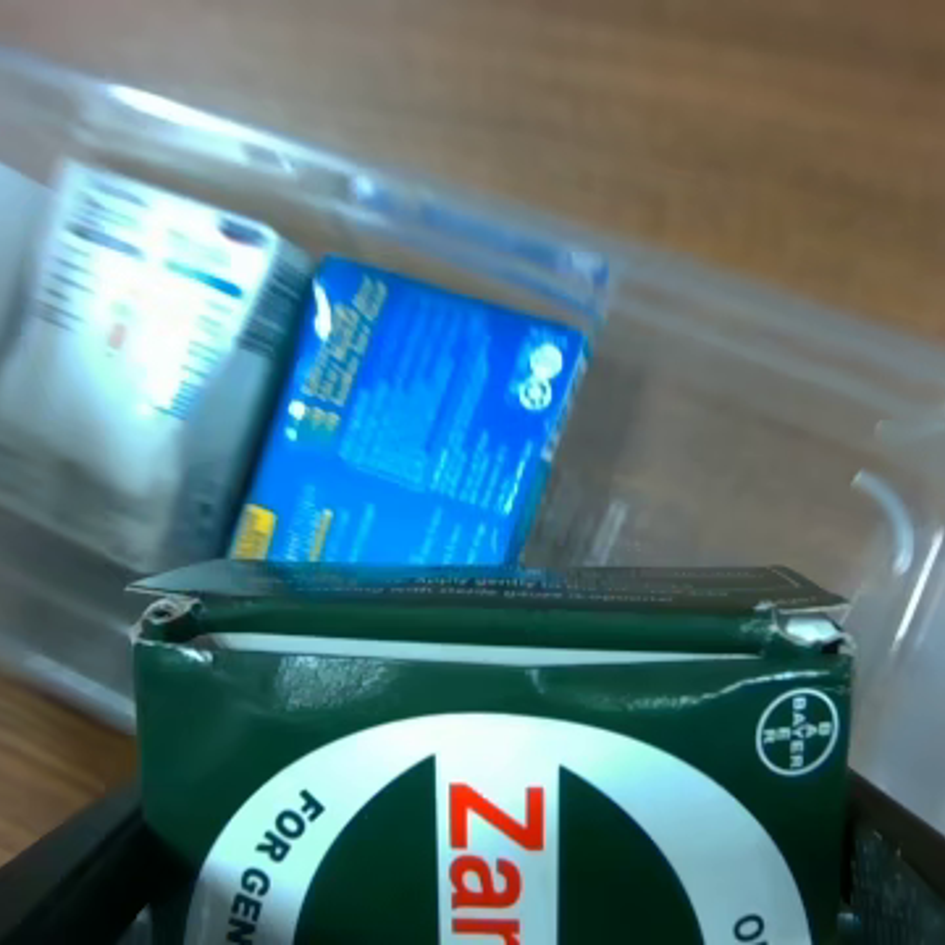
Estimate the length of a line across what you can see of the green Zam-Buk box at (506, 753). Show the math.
Actual size ≈ 5.9 cm
Edges: (143, 753), (846, 753)
Apparent size = 846 − 143 = 703 px
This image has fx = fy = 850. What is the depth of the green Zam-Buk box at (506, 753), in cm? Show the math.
Depth = focal length × actual size / apparent size = 850 × 5.9 / 703 = 7.1 cm
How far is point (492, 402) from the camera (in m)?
0.234
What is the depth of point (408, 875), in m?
0.072
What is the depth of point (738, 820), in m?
0.071
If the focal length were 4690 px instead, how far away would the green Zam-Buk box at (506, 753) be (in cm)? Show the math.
Depth = focal length × actual size / apparent size = 4690 × 5.9 / 703 = 39.4 cm
